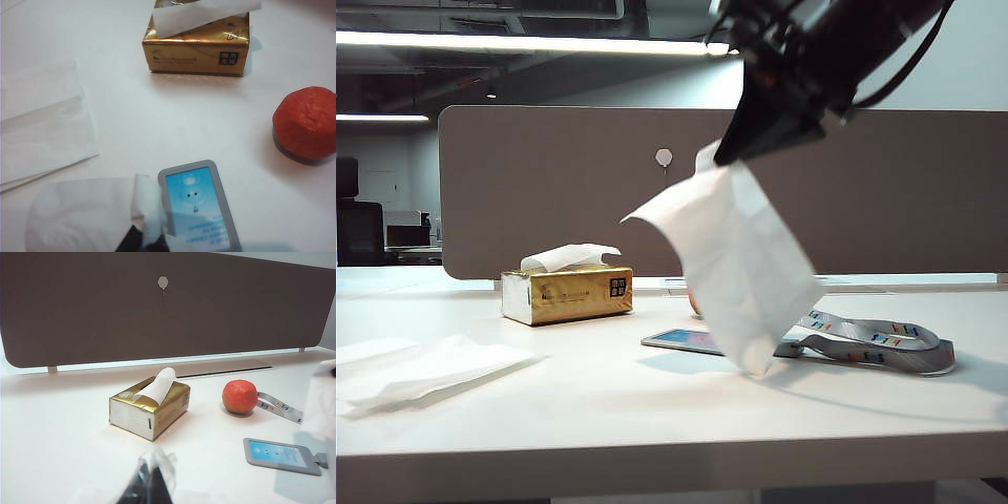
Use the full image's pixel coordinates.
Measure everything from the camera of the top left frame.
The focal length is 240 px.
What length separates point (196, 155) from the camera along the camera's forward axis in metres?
0.279

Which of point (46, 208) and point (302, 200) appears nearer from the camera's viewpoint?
point (46, 208)

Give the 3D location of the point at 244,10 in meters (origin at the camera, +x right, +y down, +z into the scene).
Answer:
(0.087, -0.136, 0.283)

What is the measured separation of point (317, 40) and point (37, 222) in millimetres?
407

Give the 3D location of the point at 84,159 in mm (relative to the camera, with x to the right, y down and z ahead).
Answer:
(-105, 41, 291)

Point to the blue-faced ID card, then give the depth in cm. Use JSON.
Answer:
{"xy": [197, 201], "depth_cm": 24.9}

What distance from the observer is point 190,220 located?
0.790 feet

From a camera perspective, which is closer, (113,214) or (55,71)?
(113,214)

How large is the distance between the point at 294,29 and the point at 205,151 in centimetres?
25.1

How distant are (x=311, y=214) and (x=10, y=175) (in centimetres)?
33.5

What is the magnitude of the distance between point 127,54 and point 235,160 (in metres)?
0.235

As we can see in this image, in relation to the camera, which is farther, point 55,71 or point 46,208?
point 55,71

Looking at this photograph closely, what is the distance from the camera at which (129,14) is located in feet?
1.414

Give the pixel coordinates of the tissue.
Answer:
[147,205]

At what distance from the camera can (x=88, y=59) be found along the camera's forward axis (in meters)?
0.382

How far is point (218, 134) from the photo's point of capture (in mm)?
291

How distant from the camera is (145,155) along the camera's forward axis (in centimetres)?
28.6

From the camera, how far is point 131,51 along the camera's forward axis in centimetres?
38.1

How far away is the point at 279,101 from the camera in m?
0.306
